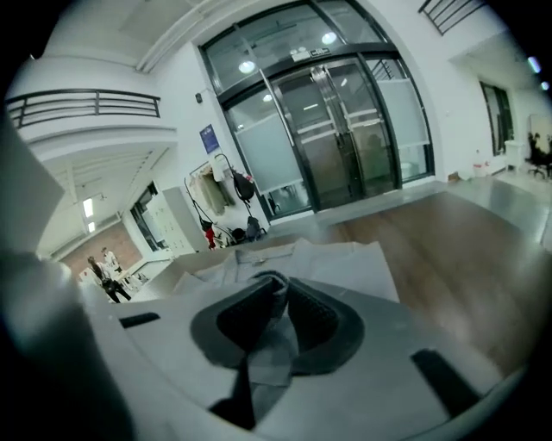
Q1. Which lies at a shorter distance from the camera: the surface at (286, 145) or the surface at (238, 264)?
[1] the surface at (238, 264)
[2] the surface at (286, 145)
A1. [1]

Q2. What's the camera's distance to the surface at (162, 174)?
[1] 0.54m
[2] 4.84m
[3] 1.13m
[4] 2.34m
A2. [4]

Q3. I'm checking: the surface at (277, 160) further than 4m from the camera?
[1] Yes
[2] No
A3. [2]

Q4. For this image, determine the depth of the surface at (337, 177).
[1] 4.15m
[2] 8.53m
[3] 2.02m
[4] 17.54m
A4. [3]

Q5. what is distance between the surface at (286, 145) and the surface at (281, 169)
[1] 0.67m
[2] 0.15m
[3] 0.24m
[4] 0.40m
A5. [4]

